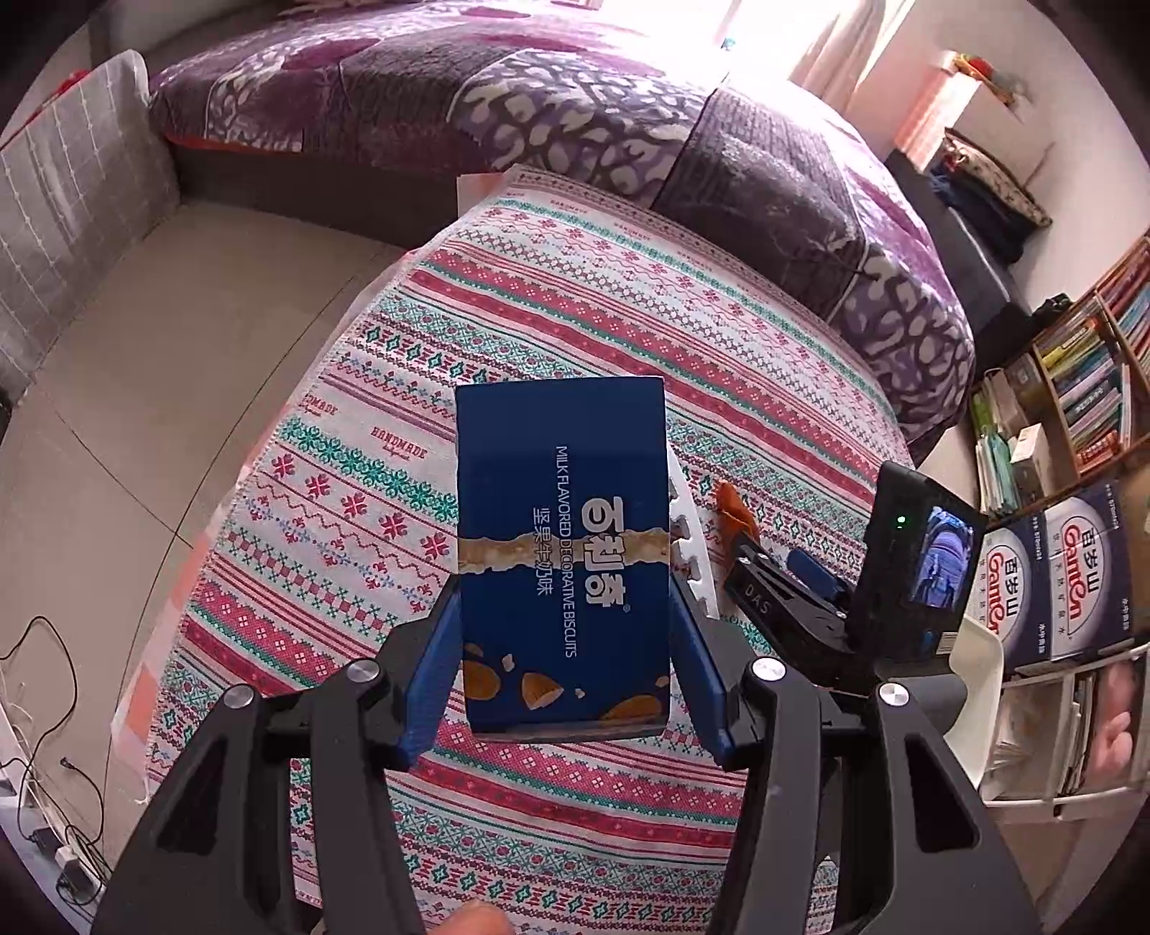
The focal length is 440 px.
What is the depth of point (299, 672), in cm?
20.1
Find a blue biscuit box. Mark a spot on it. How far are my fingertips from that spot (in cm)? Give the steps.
Where the fingertips would meet: at (565, 591), depth: about 13.1 cm
Blue biscuit box: at (564, 554), depth: about 10.4 cm
Ahead = object depth - fingertip depth = 10.4 - 13.1 = -2.7 cm
Right of the fingertips: about 0.0 cm
Down from the fingertips: about -1.6 cm
Total distance = sqrt(ahead^2 + right^2 + down^2) = sqrt((-2.7)^2 + 0.0^2 + (-1.6)^2) = 3.1 cm
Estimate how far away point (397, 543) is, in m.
0.244
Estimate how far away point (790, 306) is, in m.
0.423
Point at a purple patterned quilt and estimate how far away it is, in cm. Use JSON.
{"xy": [546, 115], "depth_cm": 39.1}
